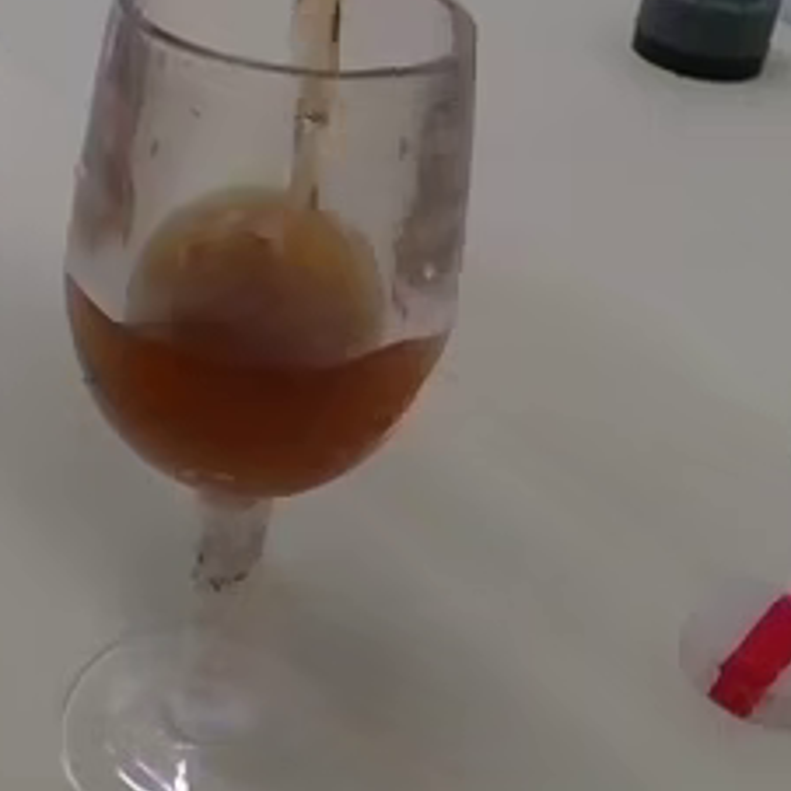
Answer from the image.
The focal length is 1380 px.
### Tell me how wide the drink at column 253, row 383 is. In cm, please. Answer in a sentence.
The span of the drink at column 253, row 383 from edge to edge is 5.5 cm.

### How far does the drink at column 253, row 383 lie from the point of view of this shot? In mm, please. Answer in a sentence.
The z-distance from the camera to the drink at column 253, row 383 is 228 mm.

